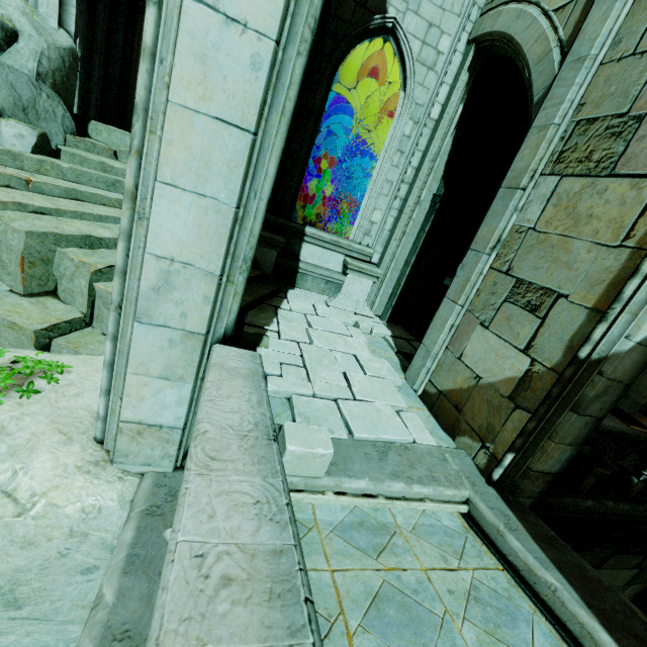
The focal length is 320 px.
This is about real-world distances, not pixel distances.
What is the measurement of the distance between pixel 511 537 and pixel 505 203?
4251mm

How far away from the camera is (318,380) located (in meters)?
4.77

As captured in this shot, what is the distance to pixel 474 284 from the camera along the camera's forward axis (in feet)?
16.3

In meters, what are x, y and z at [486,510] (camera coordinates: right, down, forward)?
(1.78, 2.03, 3.53)

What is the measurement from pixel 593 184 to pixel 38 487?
5.87m

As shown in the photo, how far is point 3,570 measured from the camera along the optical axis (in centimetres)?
212

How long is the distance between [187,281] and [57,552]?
209 cm

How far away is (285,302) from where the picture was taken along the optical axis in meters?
7.37

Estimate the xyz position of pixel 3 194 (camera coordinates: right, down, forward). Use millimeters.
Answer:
(-4289, -1728, 4336)

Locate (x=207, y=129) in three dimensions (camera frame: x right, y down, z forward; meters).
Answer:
(-0.63, -1.05, 1.75)

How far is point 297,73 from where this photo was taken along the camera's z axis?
186 cm

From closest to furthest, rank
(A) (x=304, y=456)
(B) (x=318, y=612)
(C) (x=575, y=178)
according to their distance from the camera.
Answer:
(B) (x=318, y=612)
(A) (x=304, y=456)
(C) (x=575, y=178)

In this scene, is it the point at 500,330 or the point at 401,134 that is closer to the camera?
the point at 500,330

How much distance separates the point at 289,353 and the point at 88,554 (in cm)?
333

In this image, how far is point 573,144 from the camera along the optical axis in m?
4.04

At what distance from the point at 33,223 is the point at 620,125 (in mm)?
7049

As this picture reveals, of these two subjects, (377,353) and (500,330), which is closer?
(500,330)

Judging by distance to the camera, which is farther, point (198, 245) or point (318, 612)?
point (318, 612)

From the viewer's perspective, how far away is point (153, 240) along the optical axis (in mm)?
1922

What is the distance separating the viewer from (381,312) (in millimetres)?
8852

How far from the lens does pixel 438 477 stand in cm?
380

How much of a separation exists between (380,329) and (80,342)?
230 inches

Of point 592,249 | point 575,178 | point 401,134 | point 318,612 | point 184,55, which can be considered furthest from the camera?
point 401,134
